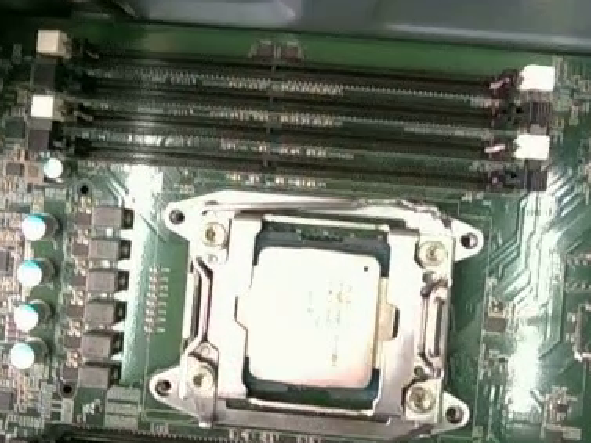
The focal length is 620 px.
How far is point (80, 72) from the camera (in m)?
0.20
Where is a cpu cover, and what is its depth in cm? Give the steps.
Pixel: (315, 221)
Edges: (184, 307), (449, 326)
Apparent size = sqrt((449 - 184)^2 + (326 - 307)^2) = 266 px
Physical size: about 8.3 cm
Distance from the camera = focal length * physical size / apparent size = 620 * 8.3 / 266 = 19.3 cm
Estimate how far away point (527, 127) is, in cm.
18.4
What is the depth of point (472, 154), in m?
0.20
